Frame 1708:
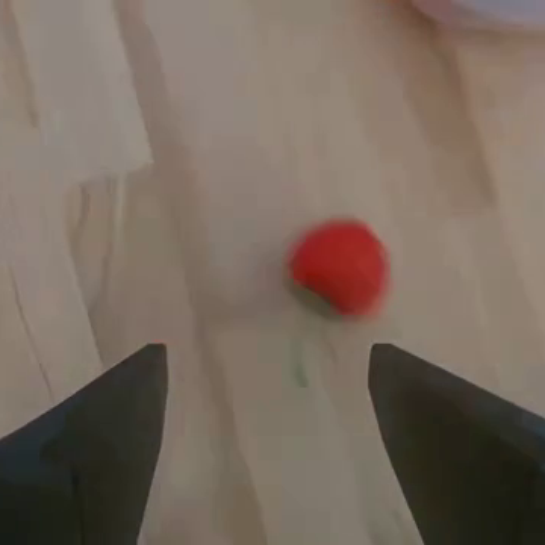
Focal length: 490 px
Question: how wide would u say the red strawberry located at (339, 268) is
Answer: 4.1 cm

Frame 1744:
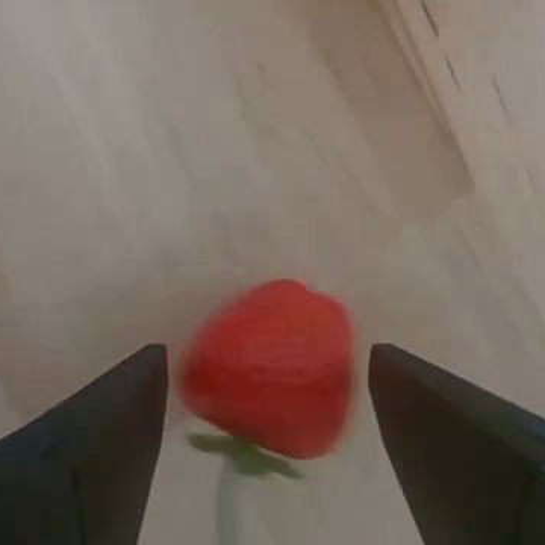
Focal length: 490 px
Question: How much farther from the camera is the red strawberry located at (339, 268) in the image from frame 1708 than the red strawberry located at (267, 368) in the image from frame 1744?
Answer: 7.8 cm

